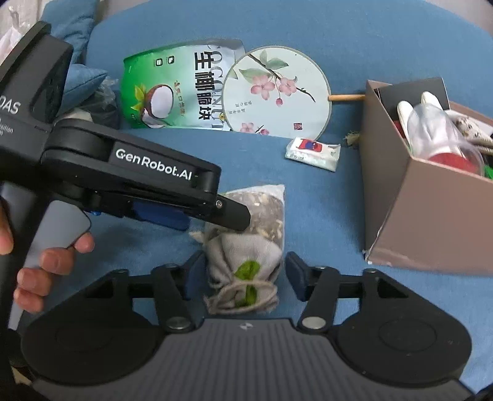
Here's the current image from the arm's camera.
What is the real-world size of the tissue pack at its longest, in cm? 7.5 centimetres
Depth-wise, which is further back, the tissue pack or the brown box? the tissue pack
